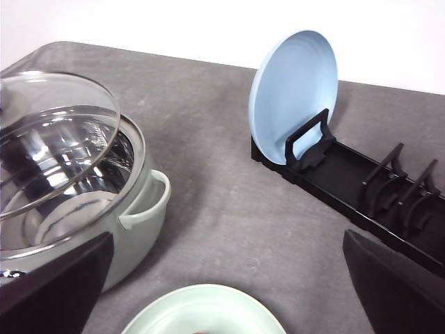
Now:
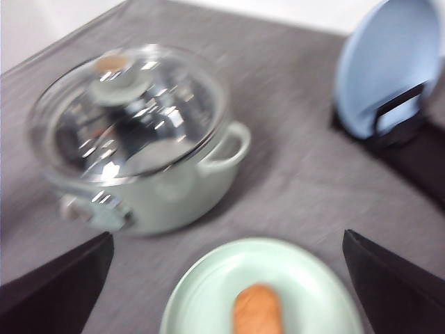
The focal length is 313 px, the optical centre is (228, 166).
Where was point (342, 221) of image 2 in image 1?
[270, 250]
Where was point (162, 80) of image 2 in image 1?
[74, 135]
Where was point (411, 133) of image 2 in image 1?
[321, 156]
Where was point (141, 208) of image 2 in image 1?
hidden
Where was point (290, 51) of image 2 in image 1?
[208, 89]
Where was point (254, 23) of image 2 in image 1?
[172, 64]
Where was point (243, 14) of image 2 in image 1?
[160, 56]
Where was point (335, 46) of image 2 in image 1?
[248, 82]
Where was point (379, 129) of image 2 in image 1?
[294, 154]
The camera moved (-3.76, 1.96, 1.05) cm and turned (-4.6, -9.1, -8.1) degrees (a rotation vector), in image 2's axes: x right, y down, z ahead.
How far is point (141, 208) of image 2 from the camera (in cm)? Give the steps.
Same point in image 1: hidden, so can't triangulate
Depth by eye ≈ 35.5 cm
